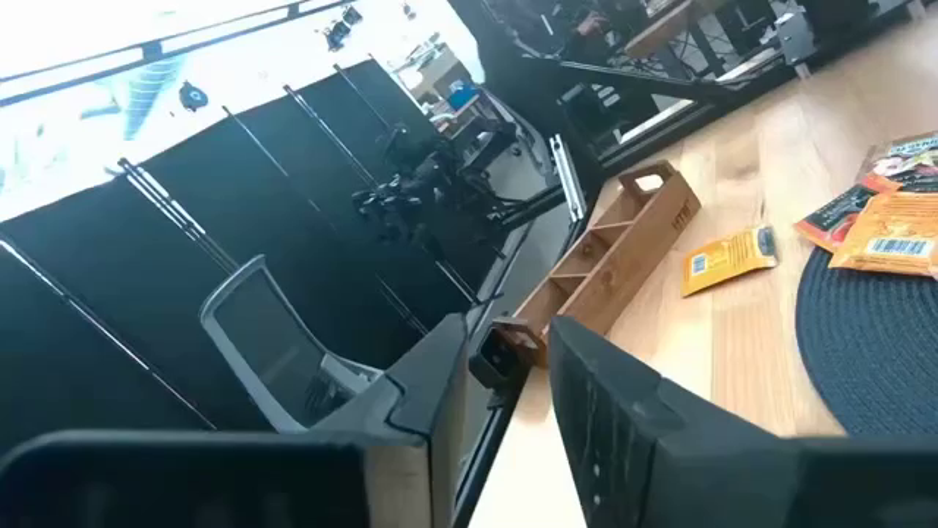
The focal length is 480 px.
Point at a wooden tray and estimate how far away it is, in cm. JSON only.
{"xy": [591, 285], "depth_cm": 43.7}
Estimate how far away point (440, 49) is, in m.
3.80
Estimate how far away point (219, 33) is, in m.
2.42
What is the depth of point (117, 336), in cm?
166.3
